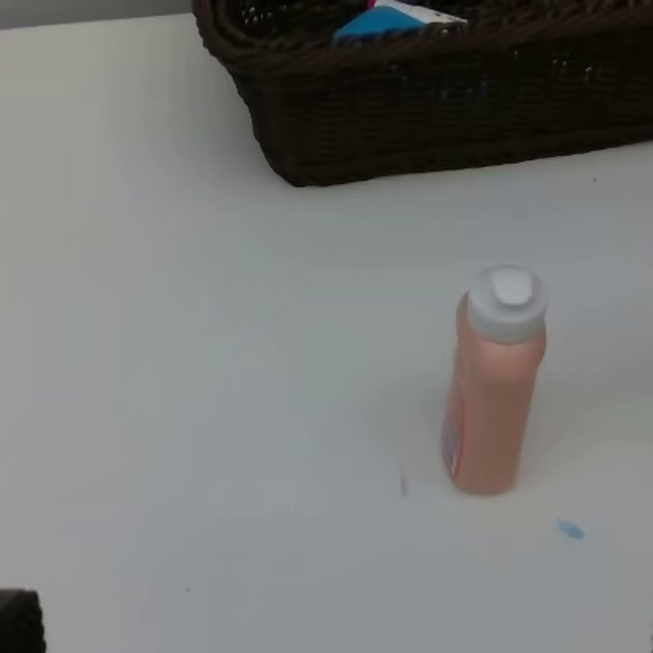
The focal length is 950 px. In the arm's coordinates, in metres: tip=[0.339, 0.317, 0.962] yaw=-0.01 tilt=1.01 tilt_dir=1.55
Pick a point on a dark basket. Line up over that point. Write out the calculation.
Dark basket: at (540, 77)
Where the gripper would land: below the picture
Gap right in the picture: about 0.117 m
Gap up in the picture: about 0.365 m
Picture right, in the arm's axes = (cos(yaw), sin(yaw)) = (cos(-0.01), sin(-0.01)) = (1.000, -0.010)
Picture up, in the arm's axes = (-sin(yaw), cos(yaw)) = (0.010, 1.000)
Move = gap right * picture right + gap up * picture up = 0.117 * (1.000, -0.010) + 0.365 * (0.010, 1.000) = (0.121, 0.364) m
Target = tip + move = (0.339, 0.317) + (0.121, 0.364) = (0.460, 0.681) m
Distance to move = sqrt(0.121^2 + 0.364^2) = 0.384 m
Already lined up (within 0.02 m)? 0.384 >= 0.02, so no
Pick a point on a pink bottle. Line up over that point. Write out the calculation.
Pink bottle: at (502, 313)
Where the gripper would land: below the picture
Gap right in the picture: about 0.066 m
Gap up in the picture: about 0.168 m
Picture right, in the arm's axes = (cos(yaw), sin(yaw)) = (cos(-0.01), sin(-0.01)) = (1.000, -0.010)
Picture up, in the arm's axes = (-sin(yaw), cos(yaw)) = (0.010, 1.000)
Move = gap right * picture right + gap up * picture up = 0.066 * (1.000, -0.010) + 0.168 * (0.010, 1.000) = (0.068, 0.167) m
Target = tip + move = (0.339, 0.317) + (0.068, 0.167) = (0.407, 0.484) m
Distance to move = sqrt(0.068^2 + 0.167^2) = 0.180 m
Already lined up (within 0.02 m)? 0.180 >= 0.02, so no
